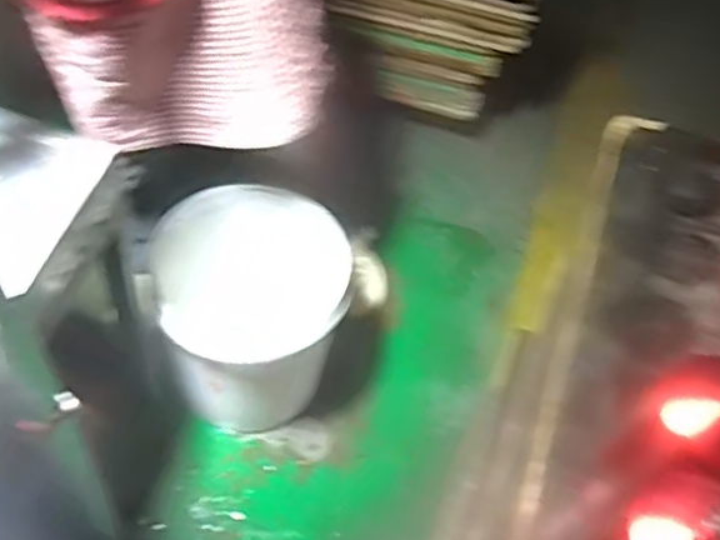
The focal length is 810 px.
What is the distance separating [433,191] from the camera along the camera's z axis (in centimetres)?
192.4

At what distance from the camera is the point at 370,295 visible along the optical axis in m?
1.61

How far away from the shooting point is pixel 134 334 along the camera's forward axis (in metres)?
1.19

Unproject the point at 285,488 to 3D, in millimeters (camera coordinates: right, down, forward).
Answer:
(-133, 387, 1411)

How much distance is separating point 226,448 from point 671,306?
34.49 inches

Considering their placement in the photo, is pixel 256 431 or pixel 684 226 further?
pixel 256 431

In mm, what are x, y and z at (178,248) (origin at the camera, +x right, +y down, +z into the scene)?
(-291, -34, 1261)

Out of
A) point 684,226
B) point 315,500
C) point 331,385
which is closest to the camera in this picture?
point 684,226

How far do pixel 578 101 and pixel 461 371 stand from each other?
828mm

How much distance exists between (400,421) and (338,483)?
7.44 inches

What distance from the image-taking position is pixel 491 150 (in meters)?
1.97

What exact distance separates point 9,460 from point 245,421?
25.50 inches

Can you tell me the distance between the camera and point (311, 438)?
1.49m

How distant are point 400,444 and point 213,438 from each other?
0.36 meters

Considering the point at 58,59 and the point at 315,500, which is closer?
the point at 58,59

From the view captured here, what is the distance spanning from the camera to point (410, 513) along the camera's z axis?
4.882 ft

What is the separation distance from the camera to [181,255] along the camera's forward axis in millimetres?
1259

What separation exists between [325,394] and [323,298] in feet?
1.33

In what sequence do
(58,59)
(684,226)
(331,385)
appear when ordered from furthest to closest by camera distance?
1. (331,385)
2. (58,59)
3. (684,226)

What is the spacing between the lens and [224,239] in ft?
4.15

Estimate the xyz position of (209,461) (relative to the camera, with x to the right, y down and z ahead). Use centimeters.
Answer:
(-26.9, 34.3, 140.2)

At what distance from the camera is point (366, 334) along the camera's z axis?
1.61 m

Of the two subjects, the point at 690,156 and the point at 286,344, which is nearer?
the point at 690,156
